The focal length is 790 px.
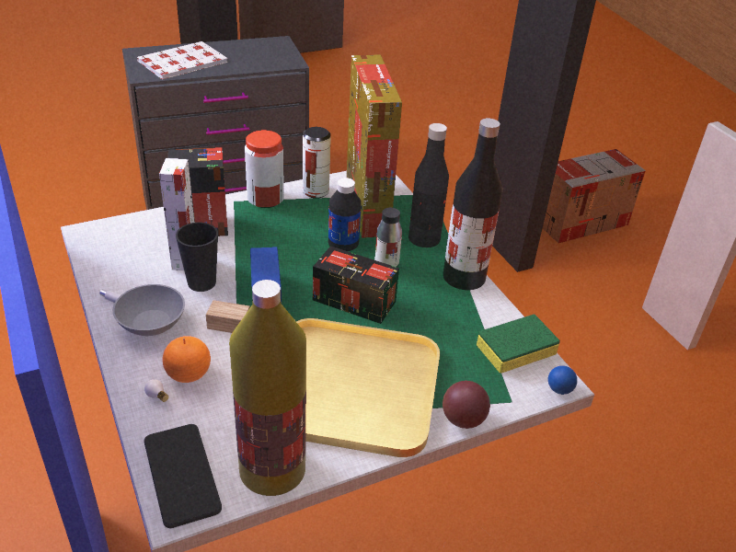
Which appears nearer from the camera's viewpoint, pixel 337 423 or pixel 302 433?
pixel 302 433

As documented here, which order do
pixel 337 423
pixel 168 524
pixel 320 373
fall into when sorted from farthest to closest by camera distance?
pixel 320 373, pixel 337 423, pixel 168 524

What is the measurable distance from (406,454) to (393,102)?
22.66 inches

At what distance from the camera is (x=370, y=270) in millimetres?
1271

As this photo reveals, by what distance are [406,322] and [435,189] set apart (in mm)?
249

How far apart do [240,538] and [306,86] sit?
4.963 ft

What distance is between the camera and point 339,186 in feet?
4.467

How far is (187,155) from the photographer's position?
4.516 ft

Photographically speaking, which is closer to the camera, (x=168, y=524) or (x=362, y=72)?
(x=168, y=524)

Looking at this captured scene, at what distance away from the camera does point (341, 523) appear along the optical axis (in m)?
1.985

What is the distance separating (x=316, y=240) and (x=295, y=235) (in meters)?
0.042

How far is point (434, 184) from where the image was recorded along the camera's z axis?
136.5cm

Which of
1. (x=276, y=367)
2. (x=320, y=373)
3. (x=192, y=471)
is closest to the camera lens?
(x=276, y=367)

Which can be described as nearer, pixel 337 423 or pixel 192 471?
pixel 192 471

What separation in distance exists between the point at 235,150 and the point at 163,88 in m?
0.339

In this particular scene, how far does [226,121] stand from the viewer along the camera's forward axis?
8.798 feet

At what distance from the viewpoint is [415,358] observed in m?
1.220

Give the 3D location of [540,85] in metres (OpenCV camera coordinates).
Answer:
(0.537, -0.594, 2.453)

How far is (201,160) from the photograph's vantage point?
4.478 ft

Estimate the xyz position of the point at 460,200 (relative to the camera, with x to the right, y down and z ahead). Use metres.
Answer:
(0.148, -0.122, 1.264)

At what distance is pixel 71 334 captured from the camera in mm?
2461

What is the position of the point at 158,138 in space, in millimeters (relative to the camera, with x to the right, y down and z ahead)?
(-701, -461, 2639)

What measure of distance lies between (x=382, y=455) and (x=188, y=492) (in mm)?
260
